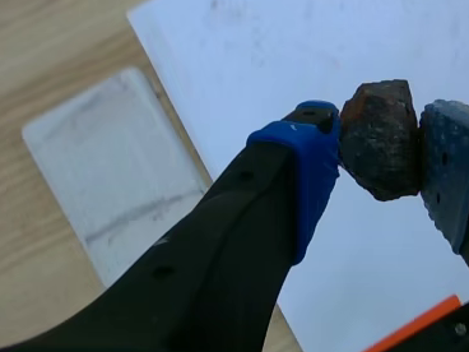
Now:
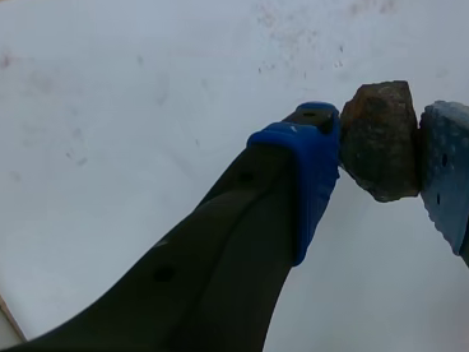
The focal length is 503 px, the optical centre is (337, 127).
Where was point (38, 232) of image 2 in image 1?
[235, 122]
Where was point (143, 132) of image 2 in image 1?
[301, 38]
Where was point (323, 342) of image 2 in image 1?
hidden
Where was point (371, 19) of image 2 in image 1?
out of view
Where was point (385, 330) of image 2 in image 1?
out of view
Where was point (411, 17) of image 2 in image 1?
out of view
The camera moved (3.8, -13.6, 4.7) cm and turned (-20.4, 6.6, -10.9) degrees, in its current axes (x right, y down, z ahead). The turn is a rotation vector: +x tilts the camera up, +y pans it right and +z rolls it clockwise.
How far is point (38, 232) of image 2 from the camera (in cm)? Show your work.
Match in image 1: (235, 122)
Lens distortion: small
Corrected for the turn = (235, 122) rotated by (20.4, -6.6, 10.9) degrees = (183, -96)
Shift in y = -96 - 232 = -328 px
Pixels from centre = -96 - 127 = -223 px
Depth = (focal length × move down - pixels from centre × move ahead) / shift = (503 × (-13.6) - (-223) × 4.7) / (-328) = (-6840.8 - (-1048.1)) / (-328) = -5792.7 / (-328) = 17.7 cm
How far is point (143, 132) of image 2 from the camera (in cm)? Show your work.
Match in image 1: (301, 38)
Lens distortion: small
Corrected for the turn = (301, 38) rotated by (20.4, -6.6, 10.9) degrees = (272, -183)
Shift in y = -183 - 132 = -315 px
Pixels from centre = -183 - 127 = -310 px
Depth = (focal length × move down - pixels from centre × move ahead) / shift = (503 × (-13.6) - (-310) × 4.7) / (-315) = (-6840.8 - (-1457)) / (-315) = -5383.8 / (-315) = 17.1 cm
